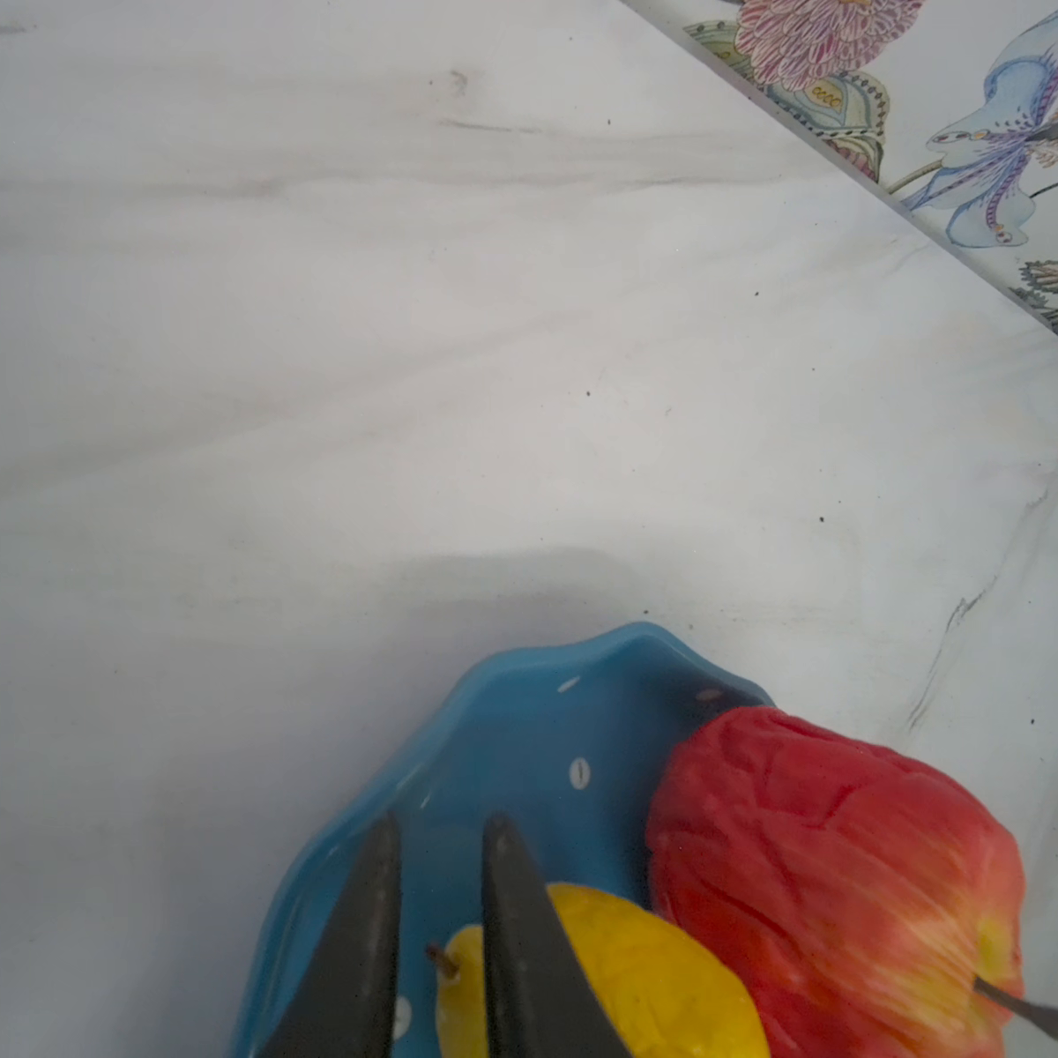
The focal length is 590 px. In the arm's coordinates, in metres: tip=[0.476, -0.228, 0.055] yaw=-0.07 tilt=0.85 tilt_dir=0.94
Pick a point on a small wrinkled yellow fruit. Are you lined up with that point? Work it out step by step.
Small wrinkled yellow fruit: pixel (678, 1004)
Spot straight below the gripper: (348, 802)
Error right in the picture ≈ 0.035 m
Error up in the picture ≈ -0.023 m
Picture right, in the arm's axes = (cos(yaw), sin(yaw)) = (cos(-0.07), sin(-0.07)) = (0.998, -0.070)
Picture up, in the arm's axes = (-sin(yaw), cos(yaw)) = (0.070, 0.998)
Move = error right × picture right + error up × picture up = 0.035 × (0.998, -0.070) + (-0.023) × (0.070, 0.998) = (0.033, -0.025) m
Goal = tip + move = (0.476, -0.228) + (0.033, -0.025) = (0.509, -0.253) m
Distance to move = √(0.033² + (-0.025)²) = 0.041 m
Lined up (within 0.02 m)? 0.041 ≥ 0.02, so no
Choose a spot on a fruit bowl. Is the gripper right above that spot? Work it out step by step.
Fruit bowl: pixel (549, 740)
Spot straight below the gripper: (348, 802)
Error right in the picture ≈ 0.047 m
Error up in the picture ≈ 0.010 m
Picture right, in the arm's axes = (cos(yaw), sin(yaw)) = (cos(-0.07), sin(-0.07)) = (0.998, -0.070)
Picture up, in the arm's axes = (-sin(yaw), cos(yaw)) = (0.070, 0.998)
Move = error right × picture right + error up × picture up = 0.047 × (0.998, -0.070) + 0.010 × (0.070, 0.998) = (0.048, 0.007) m
Goal = tip + move = (0.476, -0.228) + (0.048, 0.007) = (0.524, -0.221) m
Distance to move = √(0.048² + 0.007²) = 0.049 m
Lined up (within 0.02 m)? 0.049 ≥ 0.02, so no
